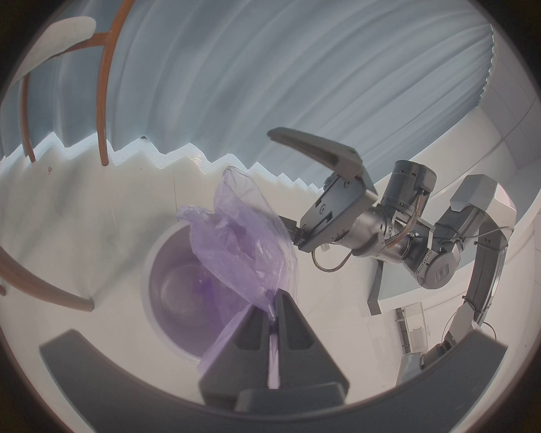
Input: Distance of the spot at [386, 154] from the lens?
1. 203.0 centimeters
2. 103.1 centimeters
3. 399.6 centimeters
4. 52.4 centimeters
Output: 2
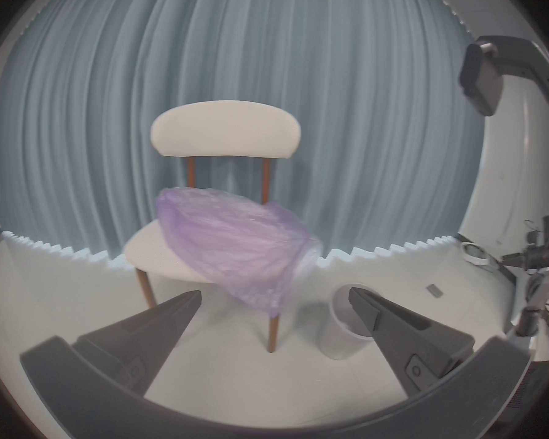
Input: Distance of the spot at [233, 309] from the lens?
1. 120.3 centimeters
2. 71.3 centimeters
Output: 2
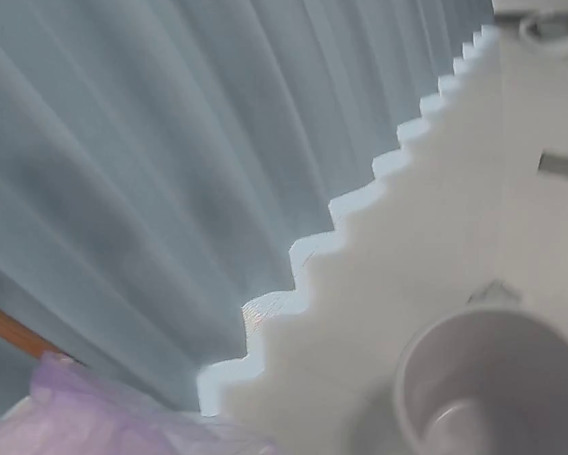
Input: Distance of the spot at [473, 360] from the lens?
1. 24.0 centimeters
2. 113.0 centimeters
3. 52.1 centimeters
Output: 3
